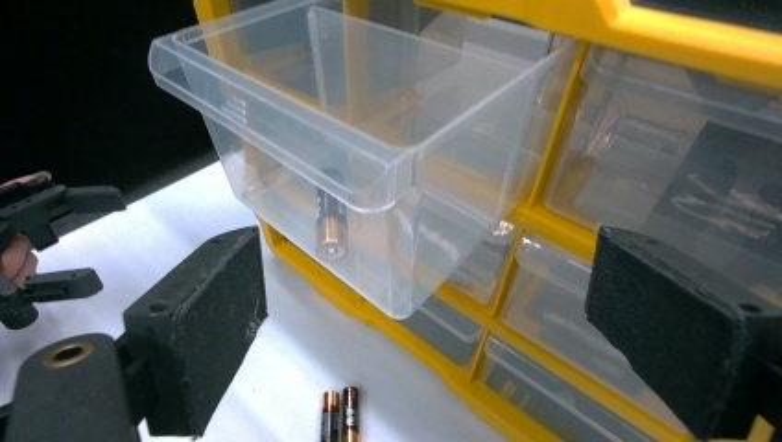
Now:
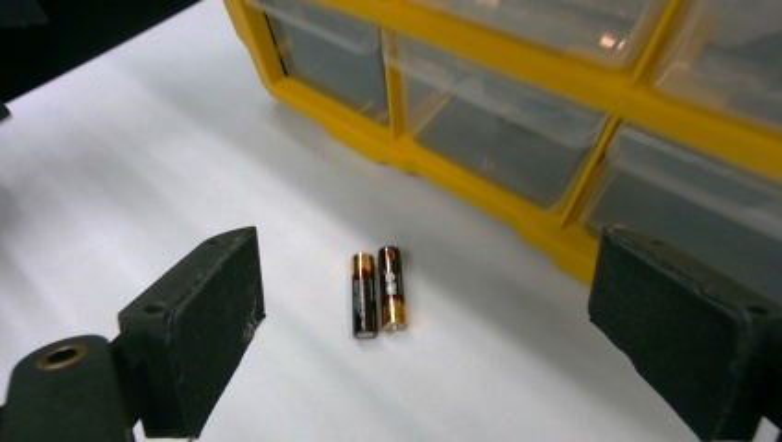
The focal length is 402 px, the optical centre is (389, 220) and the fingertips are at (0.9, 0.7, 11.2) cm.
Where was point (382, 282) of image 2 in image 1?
[344, 415]
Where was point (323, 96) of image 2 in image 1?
[311, 260]
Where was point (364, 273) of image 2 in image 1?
[331, 407]
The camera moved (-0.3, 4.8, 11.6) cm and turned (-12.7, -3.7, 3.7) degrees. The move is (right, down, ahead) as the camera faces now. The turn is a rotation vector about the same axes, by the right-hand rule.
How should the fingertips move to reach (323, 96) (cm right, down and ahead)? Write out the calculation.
Same point in image 1: (311, 260)
Lens distortion: small
Without the rotation = (311, 260) rotated by (12.7, 3.7, -3.7) degrees = (337, 175)
Disparity in y = 175 - 96 = 79 px
Pixels from centre = 175 - 220 = -45 px
Depth = (focal length × move down - pixels from centre × move ahead) / disparity = (402 × 4.8 - (-45) × 11.6) / 79 = (1929.6 - (-522)) / 79 = 2451.6 / 79 = 31.0 cm
Right of the camera = (x - centre x) × depth / focal length = (323 - 389) × 31.0 / 402 = -5.1 cm
Down from the camera = (y - centre y) × depth / focal length = (96 - 220) × 31.0 / 402 = -9.6 cm
Offset = (right, down, depth) - fingertips = (-5.1, -9.6, 31.0) - (0.9, 0.7, 11.2) = (-6.0, -10.3, 19.8) cm
Between the fingers? no
